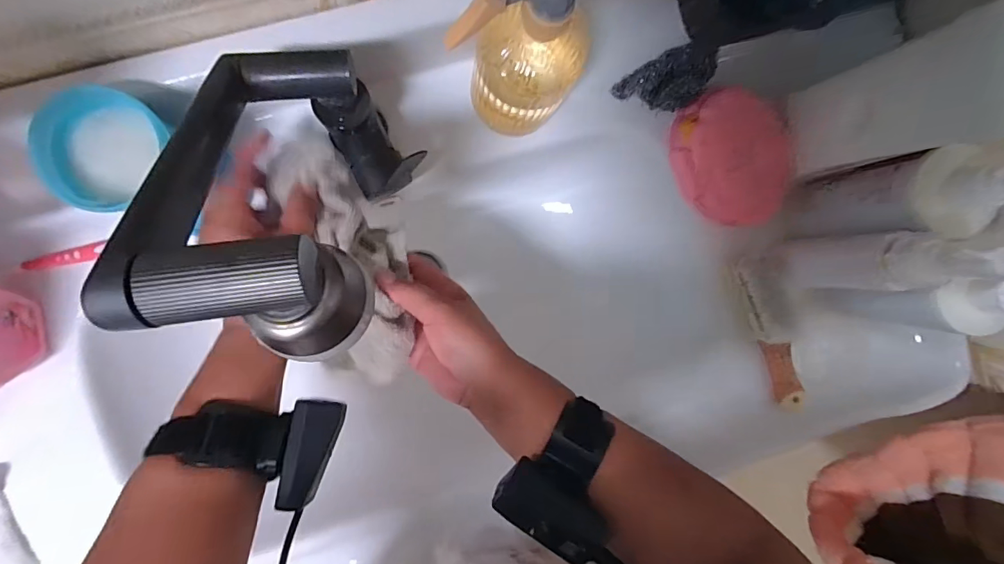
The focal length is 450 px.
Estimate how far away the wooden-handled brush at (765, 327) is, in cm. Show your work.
Edges: (752, 256), (796, 409)
True size parallel to the image plane ≈ 15.0 cm
Apparent size = √((796 - 752)² + (409 - 256)²) = 159 px
Depth = focal length · true size / apparent size = 450 · 15.0 / 159 = 42.5 cm
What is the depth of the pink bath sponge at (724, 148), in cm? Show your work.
Edges: (731, 87), (731, 226)
True size parallel to the image plane ≈ 12.8 cm
Apparent size = 226 - 87 = 139 px
Depth = focal length · true size / apparent size = 450 · 12.8 / 139 = 41.4 cm
